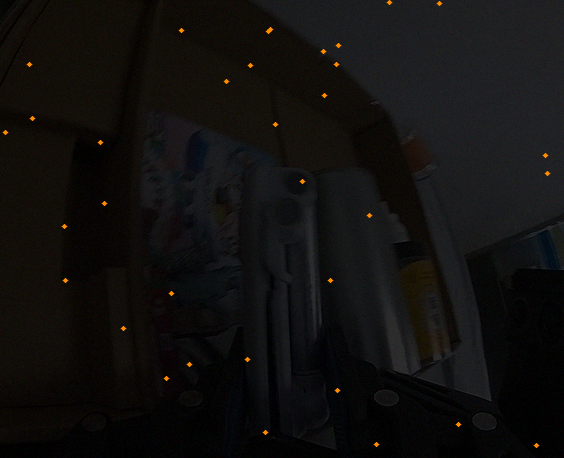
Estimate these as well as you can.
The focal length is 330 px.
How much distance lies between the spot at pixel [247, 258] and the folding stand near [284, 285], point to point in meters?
Around 0.015 meters
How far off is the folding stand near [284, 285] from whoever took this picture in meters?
Around 0.106 meters
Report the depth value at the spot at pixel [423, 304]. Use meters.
Around 0.260 meters
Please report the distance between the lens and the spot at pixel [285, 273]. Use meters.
Around 0.106 meters
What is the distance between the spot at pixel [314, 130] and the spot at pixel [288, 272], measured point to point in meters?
Around 0.299 meters
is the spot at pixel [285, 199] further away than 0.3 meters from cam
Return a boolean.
False
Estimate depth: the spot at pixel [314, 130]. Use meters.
Around 0.374 meters
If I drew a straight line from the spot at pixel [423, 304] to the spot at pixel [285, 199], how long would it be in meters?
Around 0.208 meters
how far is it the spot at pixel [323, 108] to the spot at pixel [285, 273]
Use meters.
Around 0.338 meters
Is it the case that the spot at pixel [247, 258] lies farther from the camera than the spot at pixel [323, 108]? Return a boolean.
False
